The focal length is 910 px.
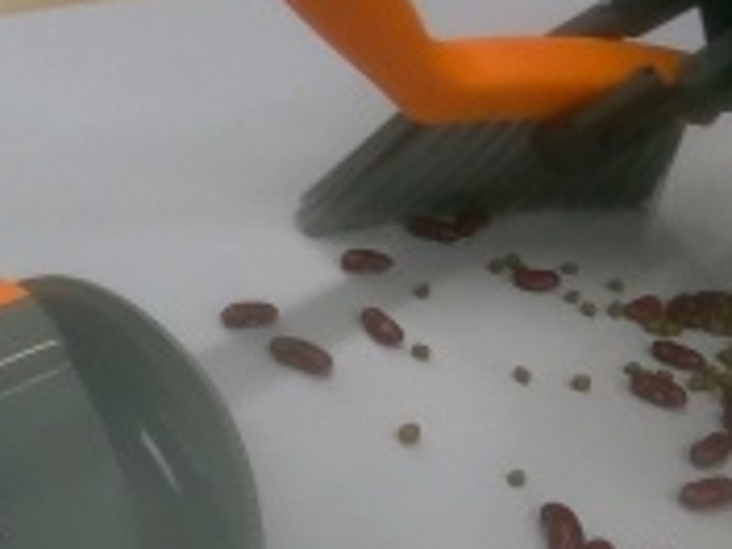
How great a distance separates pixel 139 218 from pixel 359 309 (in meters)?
0.08

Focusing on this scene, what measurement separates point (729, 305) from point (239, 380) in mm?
174

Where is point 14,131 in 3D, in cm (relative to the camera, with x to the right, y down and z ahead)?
(-12.3, -5.0, 31.1)

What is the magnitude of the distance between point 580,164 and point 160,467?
155mm

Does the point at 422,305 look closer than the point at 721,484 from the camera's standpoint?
No

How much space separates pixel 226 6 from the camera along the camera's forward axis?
44.5 cm

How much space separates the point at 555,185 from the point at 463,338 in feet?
0.32

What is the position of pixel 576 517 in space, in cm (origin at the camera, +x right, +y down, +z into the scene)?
(5.0, 5.9, 21.9)

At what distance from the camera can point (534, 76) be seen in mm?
263

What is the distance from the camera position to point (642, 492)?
0.757 ft

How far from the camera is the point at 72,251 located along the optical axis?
0.26 meters

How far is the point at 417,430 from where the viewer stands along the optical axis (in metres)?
0.23

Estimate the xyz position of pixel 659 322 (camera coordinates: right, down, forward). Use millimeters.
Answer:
(93, 16, 294)

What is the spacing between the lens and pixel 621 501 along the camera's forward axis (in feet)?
0.74

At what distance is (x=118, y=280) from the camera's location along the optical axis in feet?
0.84

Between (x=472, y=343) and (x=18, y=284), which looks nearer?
(x=18, y=284)

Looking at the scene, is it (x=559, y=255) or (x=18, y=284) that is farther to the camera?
(x=559, y=255)

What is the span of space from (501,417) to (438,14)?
1.017 feet

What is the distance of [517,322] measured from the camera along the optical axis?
28.0cm

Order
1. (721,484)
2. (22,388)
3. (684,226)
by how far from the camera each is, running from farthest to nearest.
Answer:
(684,226), (721,484), (22,388)

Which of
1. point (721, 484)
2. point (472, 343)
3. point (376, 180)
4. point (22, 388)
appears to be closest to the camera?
point (22, 388)

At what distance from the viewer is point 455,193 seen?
31.7 cm

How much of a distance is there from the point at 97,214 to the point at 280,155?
79 millimetres
